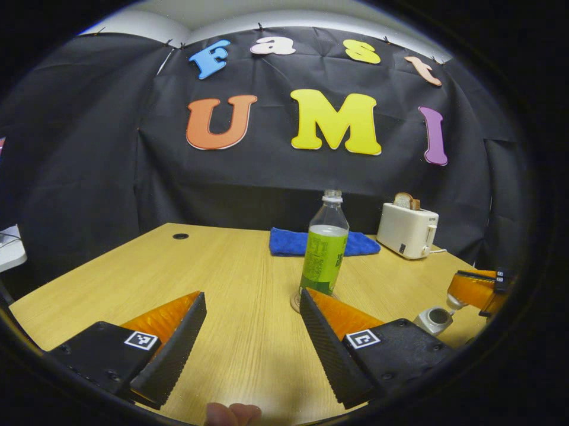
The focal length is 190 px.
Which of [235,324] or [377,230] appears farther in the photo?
[377,230]

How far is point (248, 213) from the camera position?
637 mm

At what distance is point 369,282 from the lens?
340mm

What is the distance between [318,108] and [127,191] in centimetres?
80.9

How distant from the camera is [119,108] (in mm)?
442

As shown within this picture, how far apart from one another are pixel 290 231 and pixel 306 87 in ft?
1.990

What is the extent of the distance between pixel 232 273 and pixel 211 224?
362mm

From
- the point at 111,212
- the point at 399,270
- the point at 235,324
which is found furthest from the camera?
the point at 111,212

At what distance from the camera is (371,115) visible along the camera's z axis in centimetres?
56.5

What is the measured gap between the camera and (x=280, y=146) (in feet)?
1.942

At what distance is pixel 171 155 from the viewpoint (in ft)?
1.971

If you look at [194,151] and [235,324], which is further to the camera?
[194,151]

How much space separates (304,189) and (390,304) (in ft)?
1.477

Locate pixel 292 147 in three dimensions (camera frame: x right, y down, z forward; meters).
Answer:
(0.033, -0.243, 0.589)

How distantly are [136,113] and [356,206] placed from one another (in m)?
1.006

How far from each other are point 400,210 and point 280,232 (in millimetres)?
388

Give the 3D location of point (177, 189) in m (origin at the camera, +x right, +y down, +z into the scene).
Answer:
(-0.395, -0.103, 0.620)

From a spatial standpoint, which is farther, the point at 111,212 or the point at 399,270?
the point at 111,212

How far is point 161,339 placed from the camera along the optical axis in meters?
0.062

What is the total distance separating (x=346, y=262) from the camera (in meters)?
0.432

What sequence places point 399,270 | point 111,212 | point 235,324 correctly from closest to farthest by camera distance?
point 235,324 < point 399,270 < point 111,212

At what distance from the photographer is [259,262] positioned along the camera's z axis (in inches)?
16.12

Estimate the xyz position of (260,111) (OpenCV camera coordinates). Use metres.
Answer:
(-0.069, -0.413, 0.585)
